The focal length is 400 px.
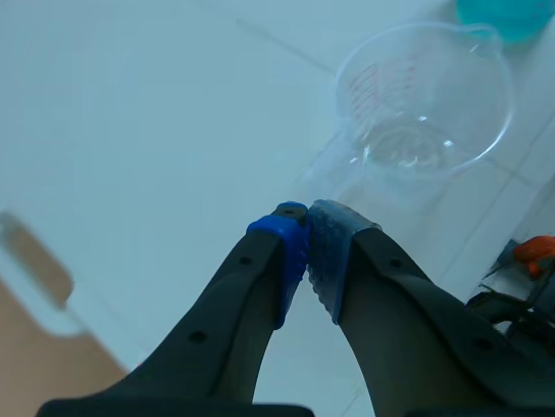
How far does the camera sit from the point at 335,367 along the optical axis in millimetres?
256

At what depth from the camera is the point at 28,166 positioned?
0.347 metres

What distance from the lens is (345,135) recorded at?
0.315m

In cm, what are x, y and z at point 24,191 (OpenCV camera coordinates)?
(-21.7, -1.4, 33.9)

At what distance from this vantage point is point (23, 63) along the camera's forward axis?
39.1 centimetres

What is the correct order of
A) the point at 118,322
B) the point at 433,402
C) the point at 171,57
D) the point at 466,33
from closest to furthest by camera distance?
the point at 433,402
the point at 118,322
the point at 466,33
the point at 171,57

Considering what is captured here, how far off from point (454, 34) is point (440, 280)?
0.208 meters

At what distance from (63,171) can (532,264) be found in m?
0.504

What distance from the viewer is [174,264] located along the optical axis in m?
0.297

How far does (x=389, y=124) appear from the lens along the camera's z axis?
31.3cm

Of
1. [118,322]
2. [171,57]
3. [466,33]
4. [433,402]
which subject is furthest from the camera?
[171,57]

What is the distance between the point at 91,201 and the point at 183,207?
0.080 metres

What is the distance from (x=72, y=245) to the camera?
1.030 ft

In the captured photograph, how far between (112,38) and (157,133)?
127 millimetres

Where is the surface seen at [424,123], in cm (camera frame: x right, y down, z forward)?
(11.3, -6.6, 30.9)

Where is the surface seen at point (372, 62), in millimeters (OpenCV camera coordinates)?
(80, -122, 335)

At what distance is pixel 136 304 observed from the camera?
0.950 ft

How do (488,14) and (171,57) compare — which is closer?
(488,14)

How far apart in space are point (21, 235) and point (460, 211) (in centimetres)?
34.5

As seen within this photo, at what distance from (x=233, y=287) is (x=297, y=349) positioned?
0.199 metres

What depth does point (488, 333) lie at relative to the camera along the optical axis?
6.9 cm

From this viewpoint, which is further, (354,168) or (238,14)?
(238,14)

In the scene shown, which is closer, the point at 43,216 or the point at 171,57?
the point at 43,216
